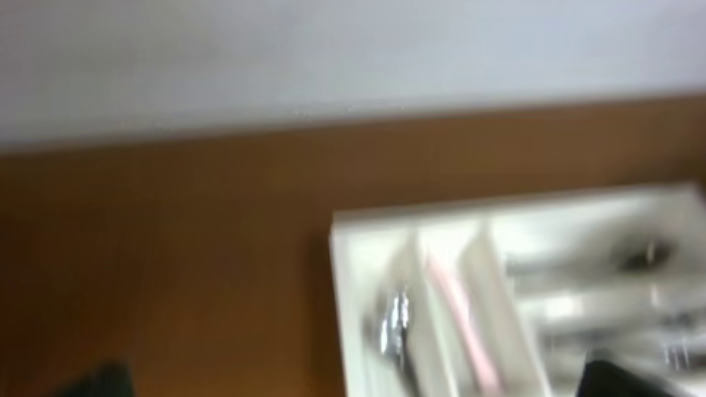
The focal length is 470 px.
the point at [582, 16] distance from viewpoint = 0.663 metres.
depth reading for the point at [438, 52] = 0.688 metres.
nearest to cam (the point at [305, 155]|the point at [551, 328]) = The point at [551, 328].
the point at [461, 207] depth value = 0.610 metres.
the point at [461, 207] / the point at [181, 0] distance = 0.446 metres.
